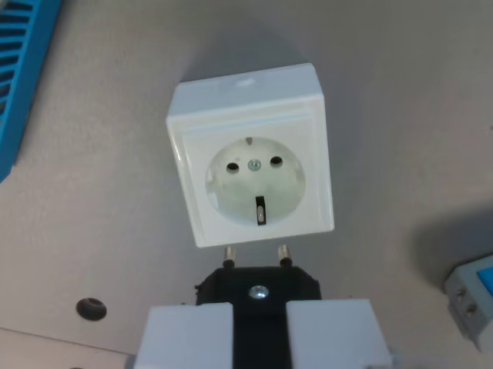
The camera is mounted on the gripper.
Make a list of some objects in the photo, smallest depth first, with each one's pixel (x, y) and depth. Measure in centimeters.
blue plastic basket: [26, 26]; 18.5 cm
white power socket: [250, 150]; 19.6 cm

